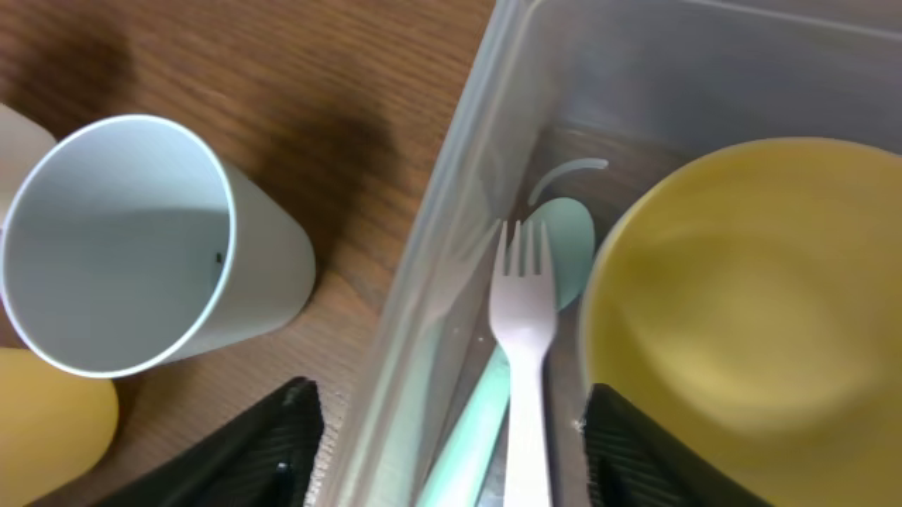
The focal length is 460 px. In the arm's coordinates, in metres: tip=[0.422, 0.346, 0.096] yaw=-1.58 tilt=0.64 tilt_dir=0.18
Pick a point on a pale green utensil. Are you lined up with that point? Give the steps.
Pale green utensil: pixel (455, 479)
Going straight down, the gripper lands at: (477, 382)
Offset right in the picture ~ -0.009 m
Offset up in the picture ~ -0.037 m
Picture right, in the arm's axes = (cos(yaw), sin(yaw)) = (cos(-1.58), sin(-1.58)) = (-0.009, -1.000)
Picture up, in the arm's axes = (-sin(yaw), cos(yaw)) = (1.000, -0.009)
Move = offset right * picture right + offset up * picture up = -0.009 * (-0.009, -1.000) + (-0.037) * (1.000, -0.009) = (-0.037, 0.009) m
Goal = tip + move = (0.422, 0.346) + (-0.037, 0.009) = (0.385, 0.355) m
Distance to move = sqrt((-0.037)**2 + 0.009**2) = 0.038 m
Lined up (within 0.02 m)? 0.038 >= 0.02, so no
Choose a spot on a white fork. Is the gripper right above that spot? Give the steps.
White fork: pixel (527, 480)
Going straight down, the gripper lands at: (477, 382)
Offset right in the picture ~ 0.019 m
Offset up in the picture ~ -0.036 m
Picture right, in the arm's axes = (cos(yaw), sin(yaw)) = (cos(-1.58), sin(-1.58)) = (-0.009, -1.000)
Picture up, in the arm's axes = (-sin(yaw), cos(yaw)) = (1.000, -0.009)
Move = offset right * picture right + offset up * picture up = 0.019 * (-0.009, -1.000) + (-0.036) * (1.000, -0.009) = (-0.036, -0.019) m
Goal = tip + move = (0.422, 0.346) + (-0.036, -0.019) = (0.386, 0.327) m
Distance to move = sqrt((-0.036)**2 + (-0.019)**2) = 0.041 m
Lined up (within 0.02 m)? 0.041 >= 0.02, so no
